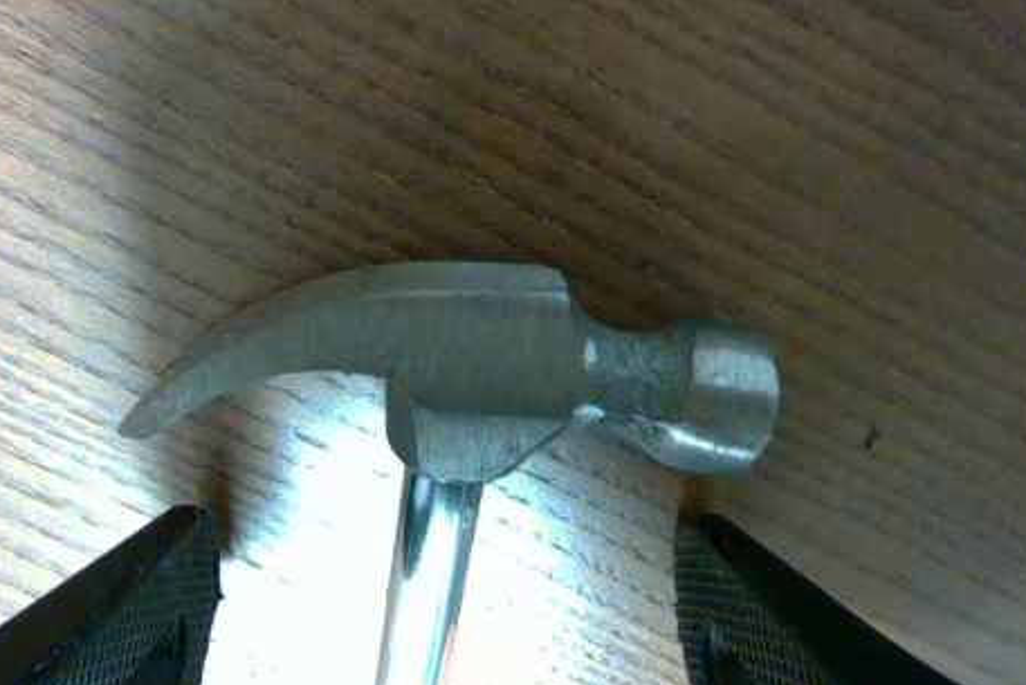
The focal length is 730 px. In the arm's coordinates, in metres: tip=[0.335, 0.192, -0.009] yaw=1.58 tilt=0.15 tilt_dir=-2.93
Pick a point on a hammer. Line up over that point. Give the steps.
Hammer: pixel (506, 373)
Where the gripper would land: (442, 550)
Error right in the image: about 0.006 m
Error up in the image: about 0.031 m
Image right, in the arm's axes = (cos(yaw), sin(yaw)) = (cos(1.58), sin(1.58)) = (-0.009, 1.000)
Image up, in the arm's axes = (-sin(yaw), cos(yaw)) = (-1.000, -0.009)
Move = error right * image right + error up * image up = 0.006 * (-0.009, 1.000) + 0.031 * (-1.000, -0.009) = (-0.031, 0.006) m
Target = tip + move = (0.335, 0.192) + (-0.031, 0.006) = (0.304, 0.198) m
Length of the move = sqrt((-0.031)^2 + 0.006^2) = 0.032 m
Lined up to begin with (within 0.02 m)? 0.032 >= 0.02, so no
